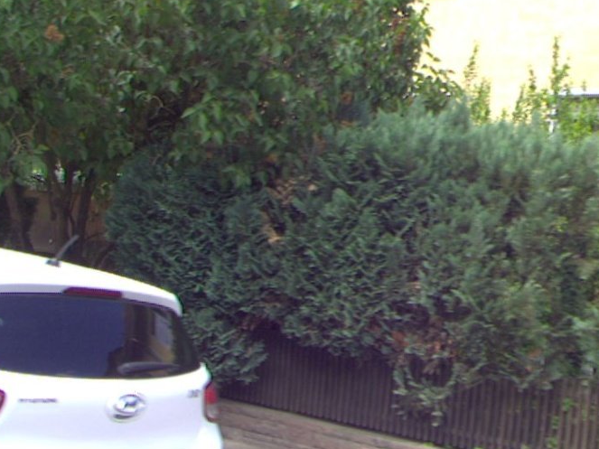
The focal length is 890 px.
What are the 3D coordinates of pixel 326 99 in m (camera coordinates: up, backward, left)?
(0.89, -6.83, -0.22)

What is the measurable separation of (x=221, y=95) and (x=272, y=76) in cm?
40

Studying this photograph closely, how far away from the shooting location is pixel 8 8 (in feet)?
18.4

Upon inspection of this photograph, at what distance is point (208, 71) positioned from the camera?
21.6 ft

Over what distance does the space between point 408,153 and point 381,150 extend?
312 mm

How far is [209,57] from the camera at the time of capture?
22.2 feet

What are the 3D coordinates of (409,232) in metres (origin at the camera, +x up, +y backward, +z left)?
(-0.06, -6.23, -0.78)

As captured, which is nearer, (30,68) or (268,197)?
(30,68)

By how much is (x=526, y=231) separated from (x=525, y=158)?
63cm

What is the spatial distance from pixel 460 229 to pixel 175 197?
2.41 meters

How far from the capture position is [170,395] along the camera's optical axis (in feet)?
13.2

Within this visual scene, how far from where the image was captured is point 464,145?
242 inches

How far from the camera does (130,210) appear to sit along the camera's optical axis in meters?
7.40

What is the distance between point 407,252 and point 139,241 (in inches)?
90.1

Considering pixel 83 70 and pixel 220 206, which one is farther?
pixel 220 206

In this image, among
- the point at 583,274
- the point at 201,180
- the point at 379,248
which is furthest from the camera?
the point at 201,180

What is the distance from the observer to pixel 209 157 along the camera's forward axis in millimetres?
6683

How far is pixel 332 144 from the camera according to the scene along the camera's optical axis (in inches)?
270

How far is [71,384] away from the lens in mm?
3642

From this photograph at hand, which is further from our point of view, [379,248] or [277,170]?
[277,170]

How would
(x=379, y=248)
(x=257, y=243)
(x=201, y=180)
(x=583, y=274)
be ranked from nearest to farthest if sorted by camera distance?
1. (x=583, y=274)
2. (x=379, y=248)
3. (x=257, y=243)
4. (x=201, y=180)

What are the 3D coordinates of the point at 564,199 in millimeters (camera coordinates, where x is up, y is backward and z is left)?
(161, -5531, -1676)

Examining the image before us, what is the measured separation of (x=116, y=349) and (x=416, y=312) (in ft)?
9.02
